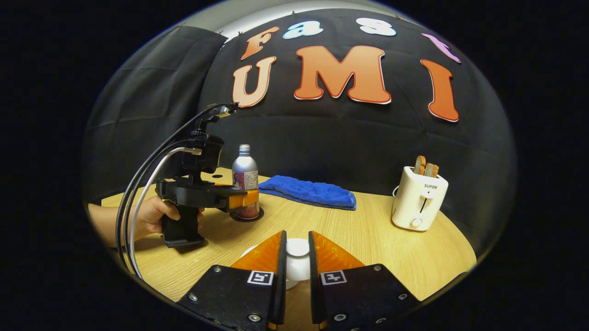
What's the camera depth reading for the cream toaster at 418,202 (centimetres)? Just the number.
24.6
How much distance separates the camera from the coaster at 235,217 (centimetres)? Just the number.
34.2
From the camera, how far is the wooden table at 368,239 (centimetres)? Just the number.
27.1
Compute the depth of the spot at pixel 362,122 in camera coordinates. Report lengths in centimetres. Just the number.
45.5
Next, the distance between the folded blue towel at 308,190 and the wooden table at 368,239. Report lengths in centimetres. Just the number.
28.9
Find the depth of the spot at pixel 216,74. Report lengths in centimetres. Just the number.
68.5
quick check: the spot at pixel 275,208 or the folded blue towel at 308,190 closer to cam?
spot at pixel 275,208
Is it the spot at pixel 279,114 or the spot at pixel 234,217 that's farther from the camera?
spot at pixel 279,114
